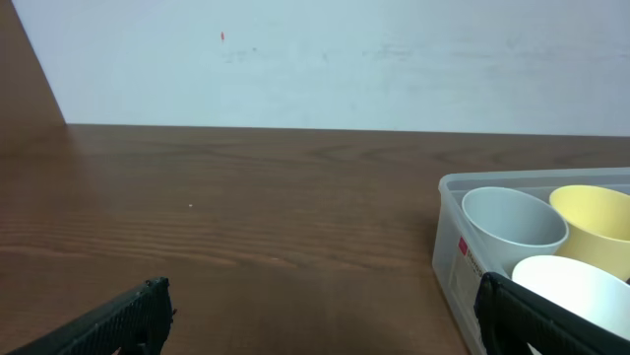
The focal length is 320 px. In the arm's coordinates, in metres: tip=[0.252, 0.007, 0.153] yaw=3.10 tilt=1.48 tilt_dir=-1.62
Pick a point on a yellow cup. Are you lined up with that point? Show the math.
Yellow cup: at (594, 207)
Spot straight below the gripper: below the image
Offset right in the image: about 0.248 m
Offset up in the image: about 0.161 m
Image right, in the arm's axes = (cos(yaw), sin(yaw)) = (cos(3.10), sin(3.10)) = (-0.999, 0.042)
Image up, in the arm's axes = (-sin(yaw), cos(yaw)) = (-0.042, -0.999)
Move = offset right * image right + offset up * image up = 0.248 * (-0.999, 0.042) + 0.161 * (-0.042, -0.999) = (-0.255, -0.150) m
Goal = tip + move = (0.252, 0.007) + (-0.255, -0.150) = (-0.003, -0.143) m
Length of the move = sqrt((-0.255)^2 + (-0.150)^2) = 0.296 m
Lined up (within 0.02 m)? 0.296 >= 0.02, so no
